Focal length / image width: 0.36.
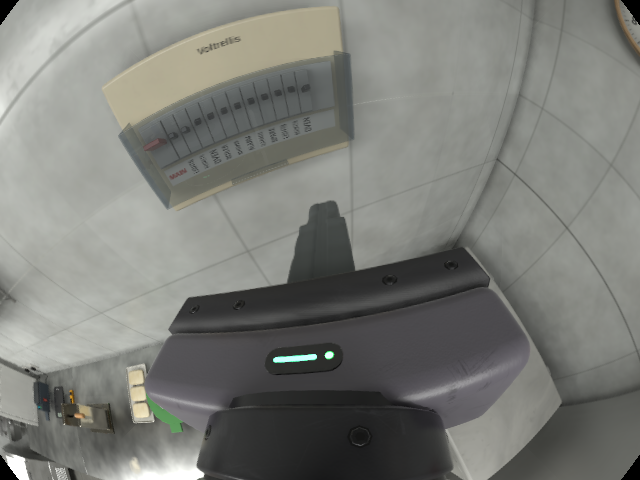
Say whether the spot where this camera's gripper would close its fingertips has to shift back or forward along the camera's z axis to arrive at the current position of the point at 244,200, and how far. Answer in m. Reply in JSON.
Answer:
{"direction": "forward", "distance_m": 0.283}

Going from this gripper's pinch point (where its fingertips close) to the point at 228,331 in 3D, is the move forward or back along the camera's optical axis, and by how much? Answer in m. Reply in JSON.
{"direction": "back", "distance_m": 0.119}

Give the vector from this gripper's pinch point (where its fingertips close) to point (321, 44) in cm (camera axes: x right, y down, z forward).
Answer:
(-0.3, -23.7, 4.4)

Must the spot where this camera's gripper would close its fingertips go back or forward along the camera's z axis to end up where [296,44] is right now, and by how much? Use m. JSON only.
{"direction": "forward", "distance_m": 0.035}

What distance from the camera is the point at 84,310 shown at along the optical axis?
461mm

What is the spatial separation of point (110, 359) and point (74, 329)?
357mm

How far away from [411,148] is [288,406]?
24.21 inches

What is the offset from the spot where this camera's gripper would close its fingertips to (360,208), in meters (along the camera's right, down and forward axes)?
(0.108, -0.069, 0.454)

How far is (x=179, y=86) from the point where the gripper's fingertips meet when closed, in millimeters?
244

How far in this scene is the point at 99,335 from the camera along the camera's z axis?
58.0cm

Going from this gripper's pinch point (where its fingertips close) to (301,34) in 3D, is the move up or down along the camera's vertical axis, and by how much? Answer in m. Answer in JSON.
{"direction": "up", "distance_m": 0.239}

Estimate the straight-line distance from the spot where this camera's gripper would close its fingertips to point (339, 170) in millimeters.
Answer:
353

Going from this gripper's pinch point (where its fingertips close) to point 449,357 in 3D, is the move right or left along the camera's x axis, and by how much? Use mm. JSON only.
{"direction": "right", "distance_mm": 22}

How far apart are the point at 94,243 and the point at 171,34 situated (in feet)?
1.504

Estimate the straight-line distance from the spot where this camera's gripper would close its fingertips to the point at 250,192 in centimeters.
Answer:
32.2

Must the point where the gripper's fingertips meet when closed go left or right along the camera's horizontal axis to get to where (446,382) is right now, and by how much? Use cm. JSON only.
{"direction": "right", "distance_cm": 2.1}

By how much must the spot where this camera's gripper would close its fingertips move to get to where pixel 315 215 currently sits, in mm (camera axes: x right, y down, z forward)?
(-8, 3, -27)

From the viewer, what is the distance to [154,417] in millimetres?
573

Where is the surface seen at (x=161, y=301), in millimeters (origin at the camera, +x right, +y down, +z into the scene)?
(-498, 193, 594)

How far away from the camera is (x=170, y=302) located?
61.6cm
